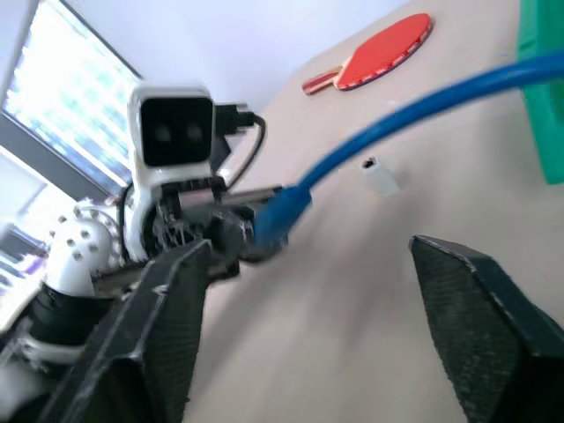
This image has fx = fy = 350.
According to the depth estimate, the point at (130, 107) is 19.1 cm from the camera.
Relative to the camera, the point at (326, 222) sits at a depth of 33.7 cm.
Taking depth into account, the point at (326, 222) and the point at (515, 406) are 27.7 cm apart.
